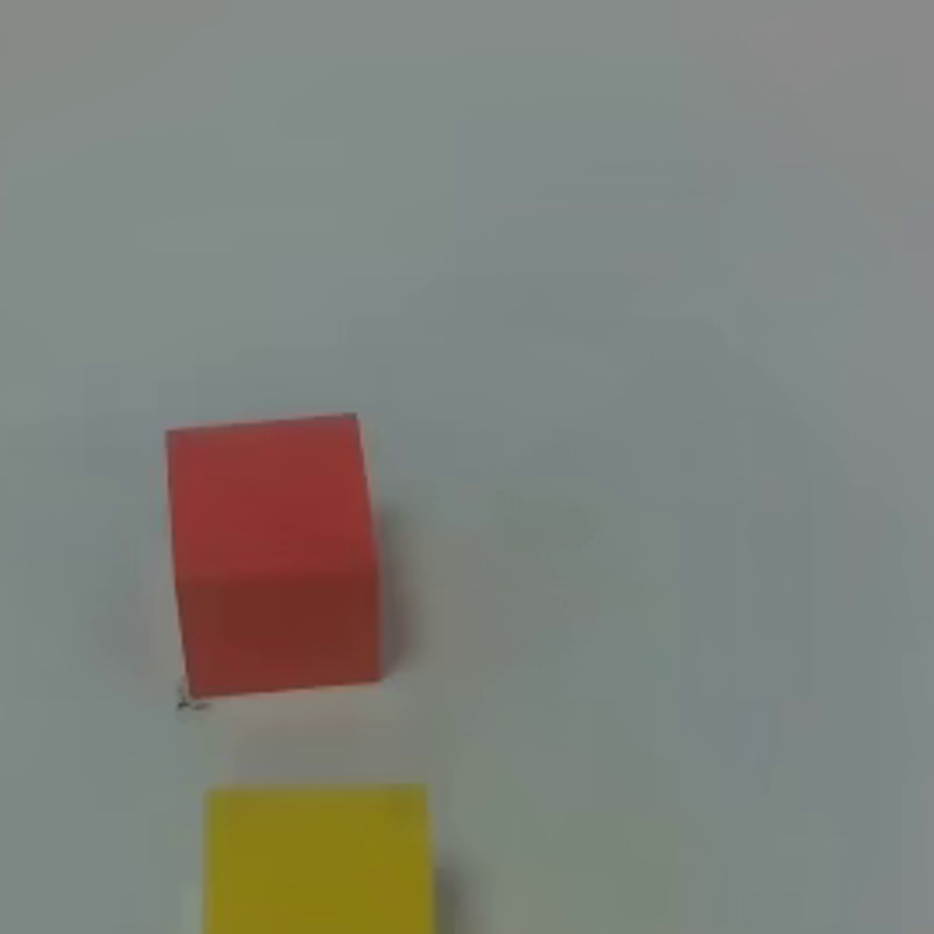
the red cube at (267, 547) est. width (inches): 1.6
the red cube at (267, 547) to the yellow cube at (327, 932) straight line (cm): 8.4
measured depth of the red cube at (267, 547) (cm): 40.7
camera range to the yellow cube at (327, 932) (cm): 35.8
